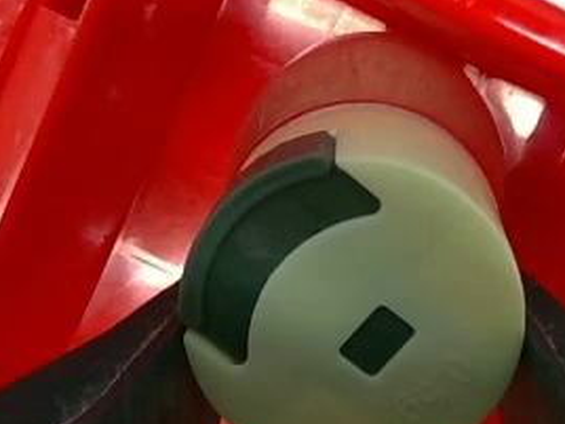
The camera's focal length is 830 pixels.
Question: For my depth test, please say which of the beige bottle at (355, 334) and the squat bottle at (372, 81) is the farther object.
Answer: The squat bottle

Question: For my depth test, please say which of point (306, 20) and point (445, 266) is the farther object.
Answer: Point (306, 20)

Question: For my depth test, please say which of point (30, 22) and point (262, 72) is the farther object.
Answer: Point (262, 72)

